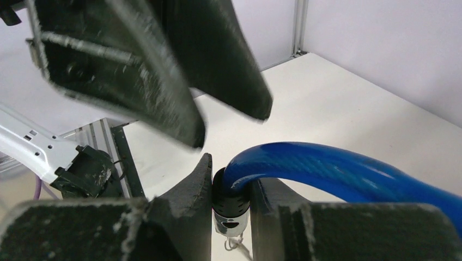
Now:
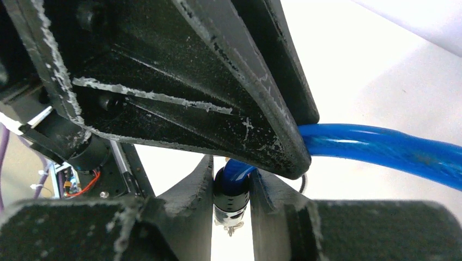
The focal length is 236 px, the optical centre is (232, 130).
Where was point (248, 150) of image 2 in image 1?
moved
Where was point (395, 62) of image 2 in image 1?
[381, 119]
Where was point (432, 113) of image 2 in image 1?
[418, 167]
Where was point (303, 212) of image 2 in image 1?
on the gripper
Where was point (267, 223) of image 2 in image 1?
on the gripper
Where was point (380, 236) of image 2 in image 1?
on the gripper
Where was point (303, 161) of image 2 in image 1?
moved
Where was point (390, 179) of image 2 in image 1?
hidden
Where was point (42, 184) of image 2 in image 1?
hidden
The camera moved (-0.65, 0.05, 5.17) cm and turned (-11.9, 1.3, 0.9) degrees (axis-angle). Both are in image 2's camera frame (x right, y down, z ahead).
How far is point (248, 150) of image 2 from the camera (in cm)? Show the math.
Same point in image 1: it moved, so can't triangulate
Depth by eye ≈ 8.3 cm
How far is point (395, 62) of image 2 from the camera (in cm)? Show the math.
Same point in image 1: (381, 119)
Lens distortion: small
Corrected for the turn = (381, 119) rotated by (11.9, -1.3, -0.9) degrees = (378, 67)
Shift in x = 378 - 395 = -17 px
Pixels from centre = 378 - 232 = 146 px
Depth = (focal length * move right - pixels from centre * move ahead) / shift = (236 * (-0.65) - 146 * 5.17) / (-17) = (-153.4 - 754.82) / (-17) = -908.22 / (-17) = 53.4 cm
